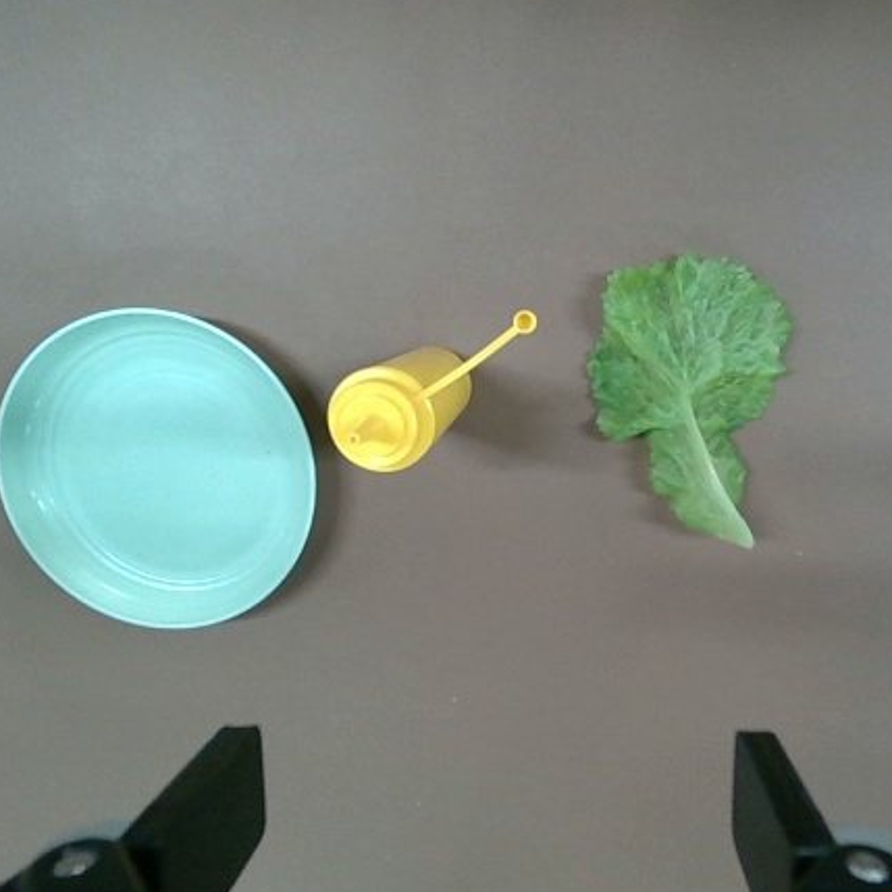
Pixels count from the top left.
Q: how do i move the hand so it points straight at the mint-green plate @ <152, 452>, left/right and up/down
In cm, please.
A: left: 23.8, then up: 2.3
Q: Moving forward 10 cm along where it's aimed, does the hand stay short of the mint-green plate @ <152, 452>? (Y/N)
A: Y
Q: How far must the end effector move forward until its tips are level with the green lettuce leaf @ <685, 369>, in cm?
A: 30.9
Q: Shift the hand to face the green lettuce leaf @ <685, 369>: how much over and up or down, in cm?
A: right: 8.6, then up: 7.5
Q: In the photo, does the yellow squeeze bottle @ <389, 410> appear to the left of the hand? (Y/N)
A: Y
Q: How far should the end effector advance along its axis to be level with the yellow squeeze bottle @ <389, 410>, in cm?
A: 18.6
